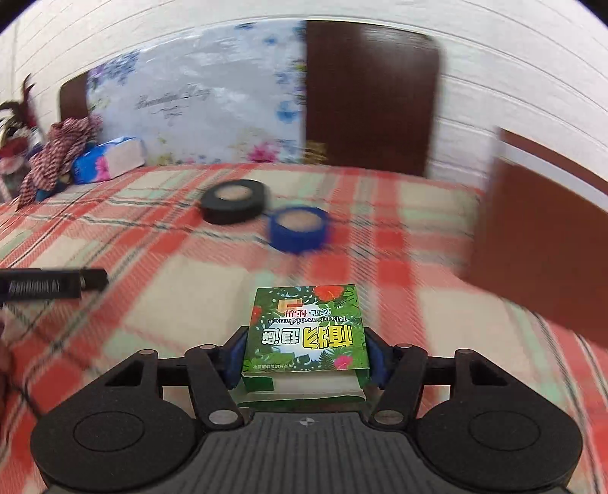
Should the camera swing left or right to bring the plaid cloth at 184,278 toward the centre of the view?
left
Cropping away the half of the image with the part of the plaid cloth at 184,278, which half would be kept, left or right?
right
